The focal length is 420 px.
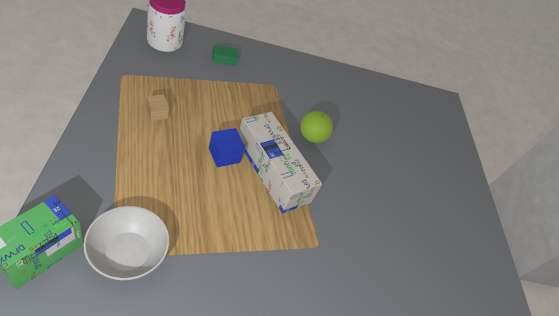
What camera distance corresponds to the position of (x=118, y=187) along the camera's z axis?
756mm

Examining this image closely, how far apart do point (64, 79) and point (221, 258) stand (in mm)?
1467

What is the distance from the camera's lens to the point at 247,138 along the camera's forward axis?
865 mm

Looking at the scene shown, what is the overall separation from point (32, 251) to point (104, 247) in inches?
4.73

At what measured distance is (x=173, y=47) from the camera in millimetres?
1024

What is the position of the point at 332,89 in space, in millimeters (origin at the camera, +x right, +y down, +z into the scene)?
(141, -182, 1116)

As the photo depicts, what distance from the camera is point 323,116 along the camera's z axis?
36.71 inches

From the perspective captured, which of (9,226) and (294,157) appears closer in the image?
(9,226)

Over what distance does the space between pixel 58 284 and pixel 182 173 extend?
0.960ft

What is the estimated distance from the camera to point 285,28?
2.528m

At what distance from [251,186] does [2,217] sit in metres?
1.019

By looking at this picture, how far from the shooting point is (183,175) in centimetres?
81.3

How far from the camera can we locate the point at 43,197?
705 millimetres

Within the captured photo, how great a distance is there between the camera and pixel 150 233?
70.4 centimetres

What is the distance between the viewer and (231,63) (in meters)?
1.062

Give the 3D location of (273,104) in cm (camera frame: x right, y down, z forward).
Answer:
(-1.6, -13.1, 101.6)

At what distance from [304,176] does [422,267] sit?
29.7 centimetres

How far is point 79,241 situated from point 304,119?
522 mm

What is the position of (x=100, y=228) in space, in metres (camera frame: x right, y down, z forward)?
(-0.296, 0.117, 0.673)
